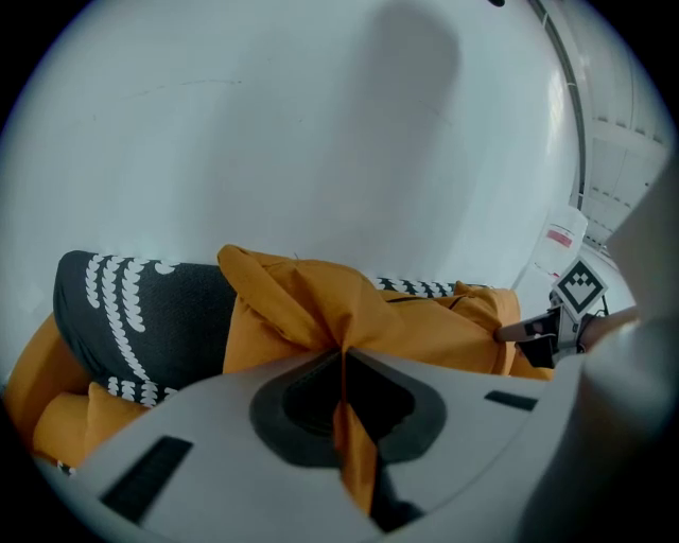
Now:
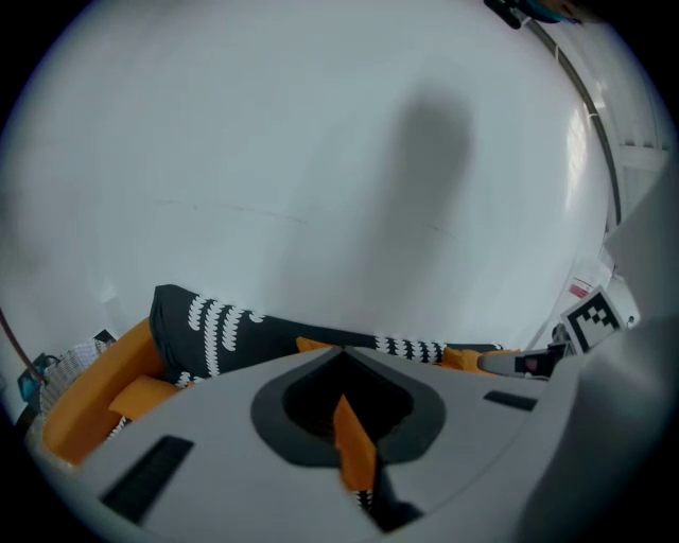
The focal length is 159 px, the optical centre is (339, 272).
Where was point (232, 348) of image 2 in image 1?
[141, 327]
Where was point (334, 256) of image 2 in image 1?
[291, 130]
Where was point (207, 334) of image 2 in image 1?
[108, 310]
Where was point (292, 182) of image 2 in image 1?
out of view
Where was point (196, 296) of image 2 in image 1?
[94, 255]
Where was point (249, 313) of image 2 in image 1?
[156, 262]
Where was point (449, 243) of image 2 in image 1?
[455, 143]
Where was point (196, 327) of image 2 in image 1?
[96, 302]
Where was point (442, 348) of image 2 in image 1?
[444, 291]
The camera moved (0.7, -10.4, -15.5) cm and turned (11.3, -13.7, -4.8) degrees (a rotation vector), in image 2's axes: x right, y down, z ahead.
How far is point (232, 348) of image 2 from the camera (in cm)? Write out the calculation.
Same point in image 1: (141, 327)
Lens distortion: too large to triangulate
Depth by eye ≈ 34.2 cm
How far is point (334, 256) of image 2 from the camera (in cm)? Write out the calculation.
Same point in image 1: (291, 130)
Lens distortion: too large to triangulate
Depth by eye ≈ 34.2 cm
